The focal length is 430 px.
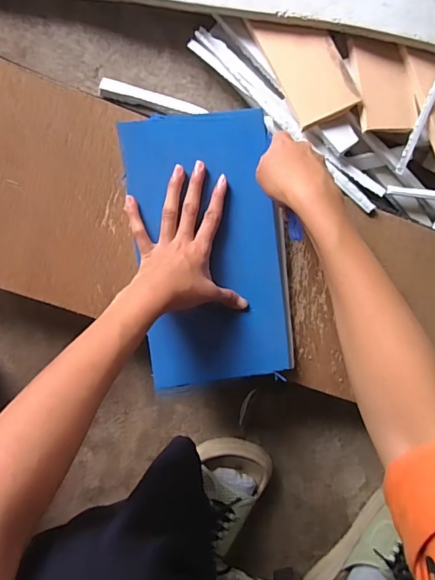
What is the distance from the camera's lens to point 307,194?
340 mm

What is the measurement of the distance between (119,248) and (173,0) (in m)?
0.276

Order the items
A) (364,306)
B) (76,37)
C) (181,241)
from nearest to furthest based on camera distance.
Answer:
(364,306) → (181,241) → (76,37)

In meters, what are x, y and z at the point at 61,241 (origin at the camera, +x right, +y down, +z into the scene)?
(-0.167, -0.052, 0.489)

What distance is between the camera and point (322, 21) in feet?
1.547

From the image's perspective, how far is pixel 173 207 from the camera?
1.491 feet

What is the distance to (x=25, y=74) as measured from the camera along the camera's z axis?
1.518 feet

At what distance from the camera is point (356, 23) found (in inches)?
18.50

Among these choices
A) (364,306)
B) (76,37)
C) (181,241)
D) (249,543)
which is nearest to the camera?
(364,306)

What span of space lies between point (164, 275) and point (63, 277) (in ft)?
0.484

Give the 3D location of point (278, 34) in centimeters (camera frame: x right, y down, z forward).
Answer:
(7.0, -29.0, 49.4)

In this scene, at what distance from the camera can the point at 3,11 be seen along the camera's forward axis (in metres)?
0.523

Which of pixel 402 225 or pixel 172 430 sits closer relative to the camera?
pixel 402 225

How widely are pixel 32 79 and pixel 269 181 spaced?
0.276m

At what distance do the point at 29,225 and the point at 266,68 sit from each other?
31.8 centimetres

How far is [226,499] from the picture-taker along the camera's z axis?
0.523 meters

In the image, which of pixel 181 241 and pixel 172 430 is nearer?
pixel 181 241

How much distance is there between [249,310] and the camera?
0.480 m

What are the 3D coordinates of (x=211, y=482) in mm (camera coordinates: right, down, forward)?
(-7, 235, 526)

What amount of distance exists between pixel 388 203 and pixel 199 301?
0.953ft

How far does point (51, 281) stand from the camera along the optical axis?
492 mm

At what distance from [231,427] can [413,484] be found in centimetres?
35.0

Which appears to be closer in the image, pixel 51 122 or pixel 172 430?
pixel 51 122
